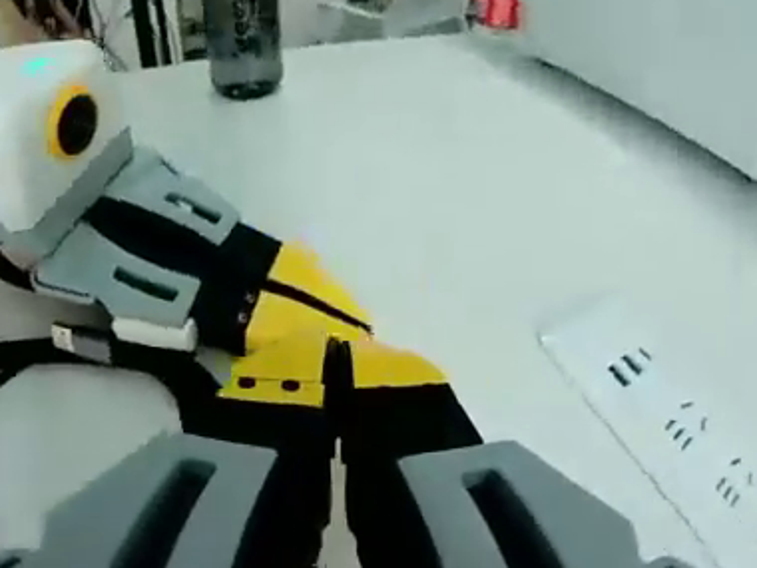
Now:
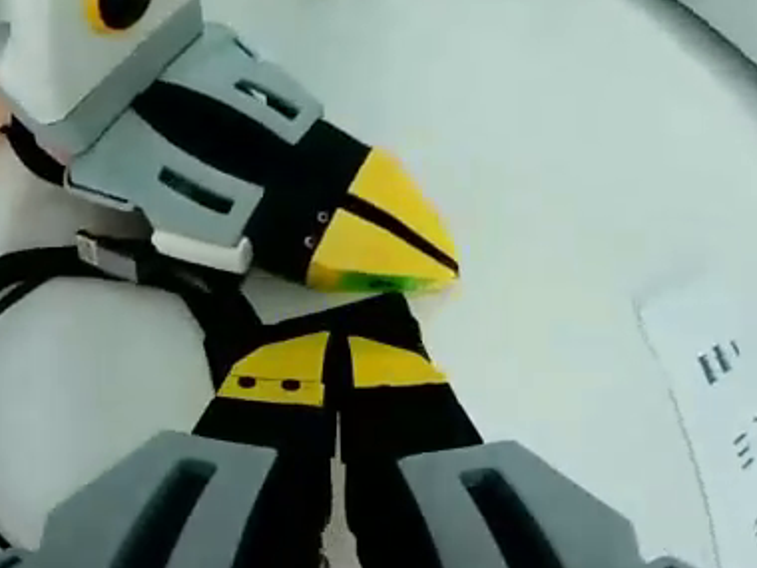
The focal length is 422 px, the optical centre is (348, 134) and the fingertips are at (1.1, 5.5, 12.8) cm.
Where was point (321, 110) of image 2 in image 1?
[238, 215]
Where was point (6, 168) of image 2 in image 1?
out of view
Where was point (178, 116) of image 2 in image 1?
[122, 225]
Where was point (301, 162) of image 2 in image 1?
[227, 258]
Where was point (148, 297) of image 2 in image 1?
[119, 376]
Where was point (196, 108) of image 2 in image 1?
[135, 218]
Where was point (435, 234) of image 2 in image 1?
[347, 305]
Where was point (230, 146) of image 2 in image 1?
[167, 247]
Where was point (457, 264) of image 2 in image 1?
[369, 326]
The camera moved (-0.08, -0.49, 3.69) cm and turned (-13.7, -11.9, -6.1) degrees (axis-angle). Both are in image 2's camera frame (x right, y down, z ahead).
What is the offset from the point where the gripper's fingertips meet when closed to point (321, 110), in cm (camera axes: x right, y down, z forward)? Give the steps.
Match in image 1: (238, 215)
Lens distortion: small
Without the rotation = (238, 215) rotated by (13.7, 11.9, 6.1) degrees = (327, 105)
Parallax in x = 327 - 321 = 6 px, too small to triangulate
Depth: about 15.3 cm
Right of the camera = (x - centre x) * depth / focal length = (321 - 348) * 15.3 / 422 = -1.0 cm
Down from the camera = (y - centre y) * depth / focal length = (110 - 134) * 15.3 / 422 = -0.9 cm
Offset = (right, down, depth) - fingertips = (-1.0, -0.9, 15.3) - (1.1, 5.5, 12.8) = (-2.1, -6.4, 2.5) cm
Would the fingertips close on that exact spot? no
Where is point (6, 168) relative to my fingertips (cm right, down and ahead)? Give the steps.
Match in image 1: out of view, so can't triangulate
Depth: about 18.5 cm
Right of the camera: about -19.9 cm
Down from the camera: about 2.0 cm
Offset = (right, down, depth) - fingertips = (-19.9, 2.0, 18.5) - (1.1, 5.5, 12.8) = (-21.0, -3.5, 5.7) cm
Would the fingertips close on that exact spot? no
